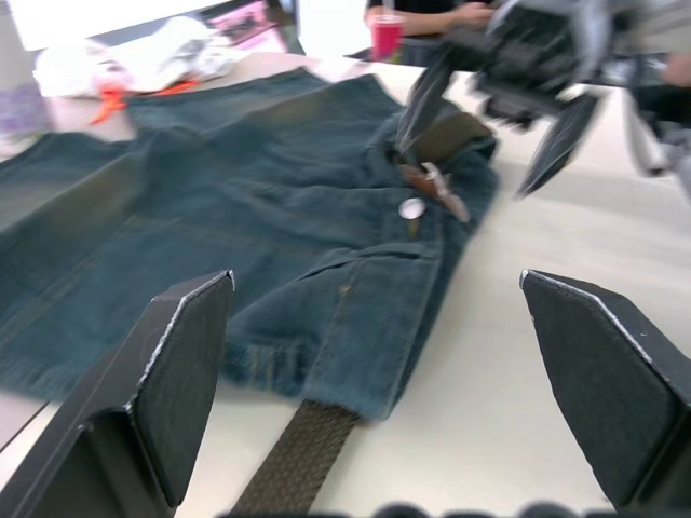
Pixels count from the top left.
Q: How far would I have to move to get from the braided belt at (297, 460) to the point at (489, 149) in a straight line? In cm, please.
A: around 31.8cm
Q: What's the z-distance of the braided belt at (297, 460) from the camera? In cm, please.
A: around 19.4cm
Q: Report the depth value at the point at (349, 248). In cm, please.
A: around 30.5cm
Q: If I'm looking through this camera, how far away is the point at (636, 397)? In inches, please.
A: around 2.5in
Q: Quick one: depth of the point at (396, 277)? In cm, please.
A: around 25.4cm
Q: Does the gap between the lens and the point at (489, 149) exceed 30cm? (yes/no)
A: yes
